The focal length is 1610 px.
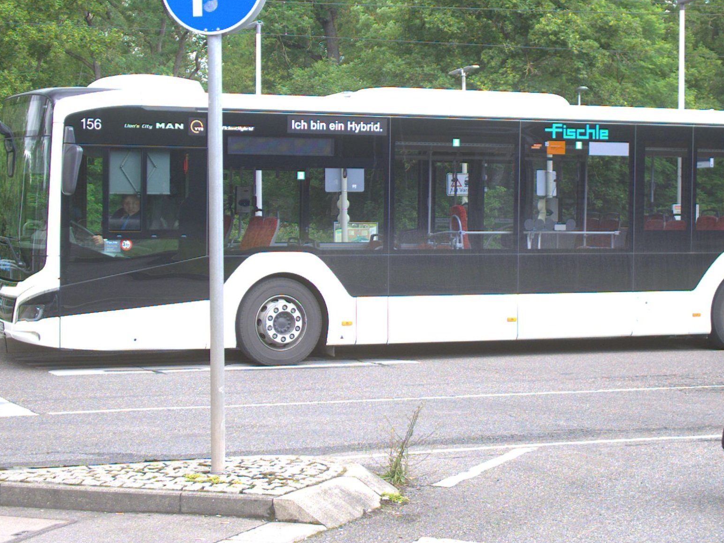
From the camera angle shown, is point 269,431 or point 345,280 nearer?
point 269,431

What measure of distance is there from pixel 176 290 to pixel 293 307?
1.29m

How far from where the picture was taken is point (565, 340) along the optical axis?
60.4ft

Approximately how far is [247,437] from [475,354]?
7619 mm

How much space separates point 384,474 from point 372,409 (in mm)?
3536

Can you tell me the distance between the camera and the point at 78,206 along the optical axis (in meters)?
16.1

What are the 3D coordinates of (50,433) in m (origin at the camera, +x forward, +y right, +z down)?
(11.74, -2.27, 1.17)

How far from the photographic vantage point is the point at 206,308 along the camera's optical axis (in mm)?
16686

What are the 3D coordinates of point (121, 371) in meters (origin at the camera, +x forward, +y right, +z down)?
(16.60, -2.49, 1.03)

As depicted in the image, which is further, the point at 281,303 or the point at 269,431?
the point at 281,303

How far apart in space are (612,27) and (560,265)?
28.9 meters

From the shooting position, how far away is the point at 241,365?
17.3 meters

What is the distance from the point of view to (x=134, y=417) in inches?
497

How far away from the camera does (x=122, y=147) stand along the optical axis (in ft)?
53.4

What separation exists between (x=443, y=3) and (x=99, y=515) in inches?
1512

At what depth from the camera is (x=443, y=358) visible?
59.8 feet

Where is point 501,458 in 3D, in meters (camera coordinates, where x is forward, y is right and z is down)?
(10.42, 0.90, 1.19)

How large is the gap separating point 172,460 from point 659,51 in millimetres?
37819

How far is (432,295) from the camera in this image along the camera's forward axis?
58.0ft

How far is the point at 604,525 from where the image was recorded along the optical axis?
27.2 ft

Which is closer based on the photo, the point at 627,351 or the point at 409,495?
the point at 409,495

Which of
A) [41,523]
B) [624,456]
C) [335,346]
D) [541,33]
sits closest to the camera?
[41,523]

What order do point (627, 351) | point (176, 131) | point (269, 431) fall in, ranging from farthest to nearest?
point (627, 351) → point (176, 131) → point (269, 431)
